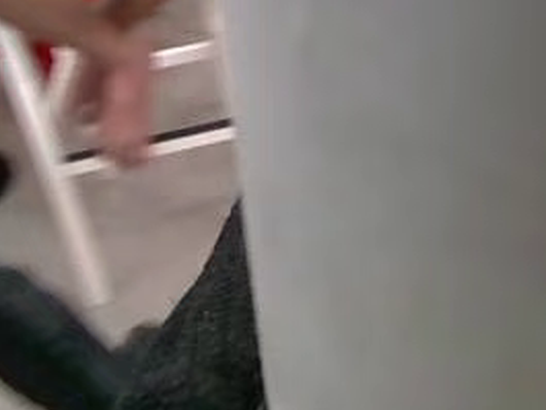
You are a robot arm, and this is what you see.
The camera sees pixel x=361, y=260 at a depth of 5.6 cm.
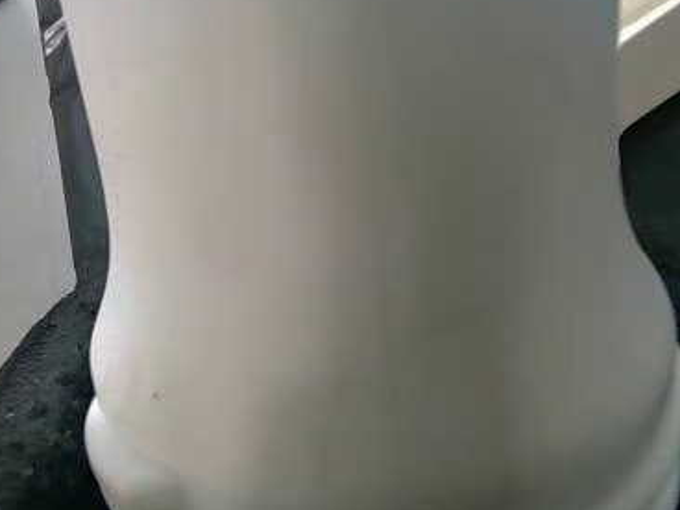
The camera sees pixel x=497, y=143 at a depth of 6.1 cm.
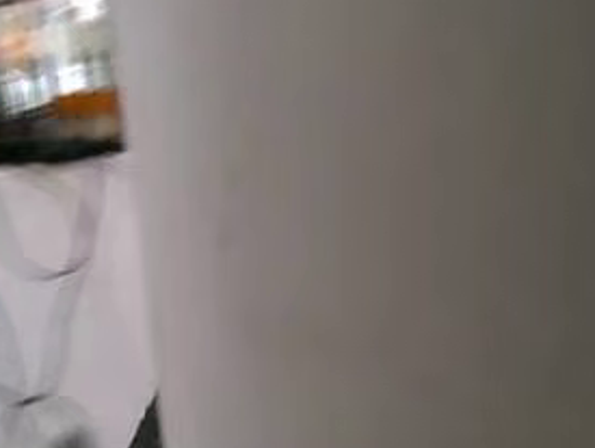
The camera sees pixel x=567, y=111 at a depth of 4.2 cm.
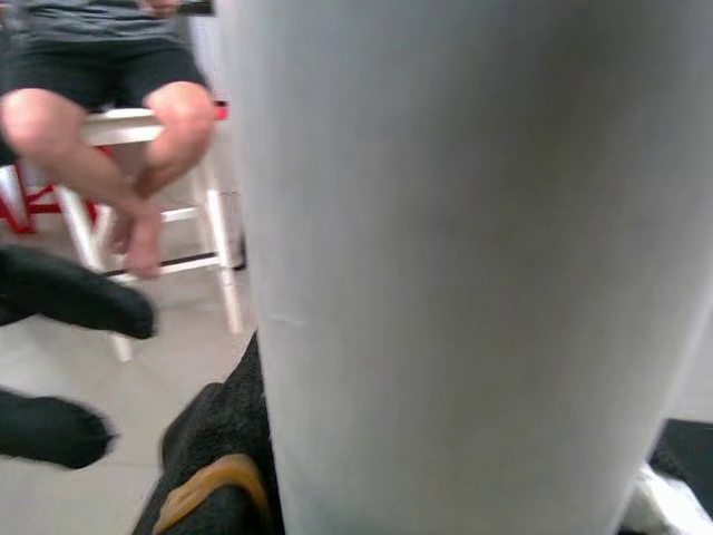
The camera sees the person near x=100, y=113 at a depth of 96.6 cm.
